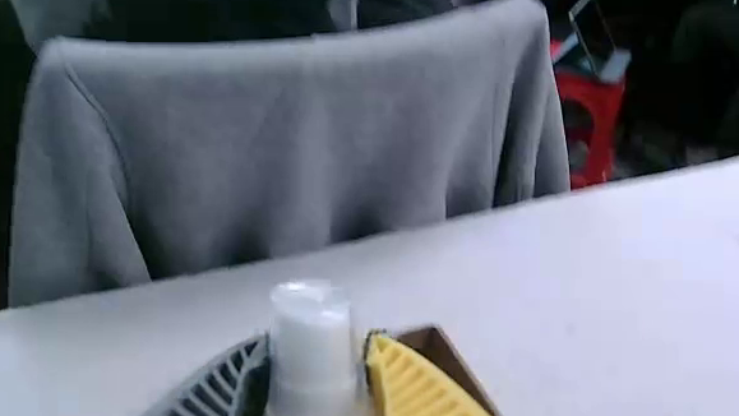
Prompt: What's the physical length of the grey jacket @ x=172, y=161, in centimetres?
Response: 53

